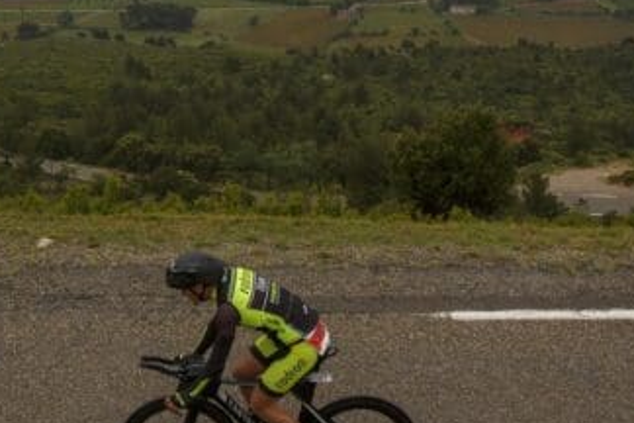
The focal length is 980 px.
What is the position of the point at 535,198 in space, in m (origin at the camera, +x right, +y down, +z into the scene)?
(8.81, -0.54, 40.07)

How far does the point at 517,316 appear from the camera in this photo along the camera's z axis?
9.15 meters

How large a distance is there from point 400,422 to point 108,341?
10.0ft

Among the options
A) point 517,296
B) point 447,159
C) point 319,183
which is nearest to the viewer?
point 517,296

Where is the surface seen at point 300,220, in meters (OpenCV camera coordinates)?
(-0.23, 0.11, 13.16)

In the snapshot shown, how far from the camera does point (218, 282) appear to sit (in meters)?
6.18

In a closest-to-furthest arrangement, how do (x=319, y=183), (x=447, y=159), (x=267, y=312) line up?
1. (x=267, y=312)
2. (x=447, y=159)
3. (x=319, y=183)

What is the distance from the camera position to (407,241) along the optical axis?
449 inches

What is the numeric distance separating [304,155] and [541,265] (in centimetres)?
5623

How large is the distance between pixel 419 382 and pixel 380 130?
211ft

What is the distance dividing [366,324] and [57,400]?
288 centimetres

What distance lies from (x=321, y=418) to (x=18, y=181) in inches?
1929

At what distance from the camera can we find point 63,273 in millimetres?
9957

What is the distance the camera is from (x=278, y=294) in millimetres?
6357

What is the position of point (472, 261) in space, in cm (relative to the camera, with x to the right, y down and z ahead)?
(166, 53, 1062)

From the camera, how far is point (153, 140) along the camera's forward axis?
2799 inches

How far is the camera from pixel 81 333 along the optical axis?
864 centimetres

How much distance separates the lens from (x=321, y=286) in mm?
9885

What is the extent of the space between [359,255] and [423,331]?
206cm

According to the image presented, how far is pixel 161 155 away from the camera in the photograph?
66708mm

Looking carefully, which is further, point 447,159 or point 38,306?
point 447,159

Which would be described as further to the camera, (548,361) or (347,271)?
(347,271)
